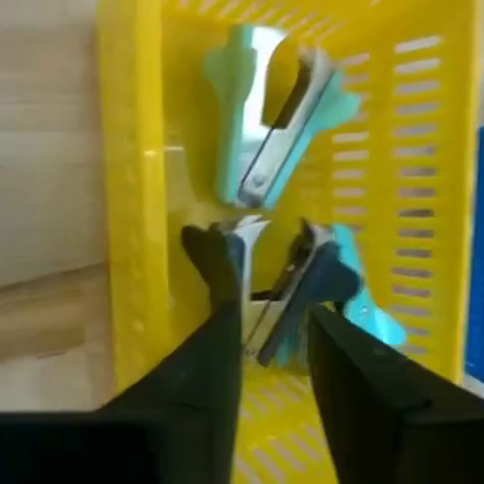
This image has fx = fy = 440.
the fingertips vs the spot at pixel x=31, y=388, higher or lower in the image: higher
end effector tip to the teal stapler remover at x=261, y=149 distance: 70 mm
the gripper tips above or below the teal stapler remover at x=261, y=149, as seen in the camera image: below
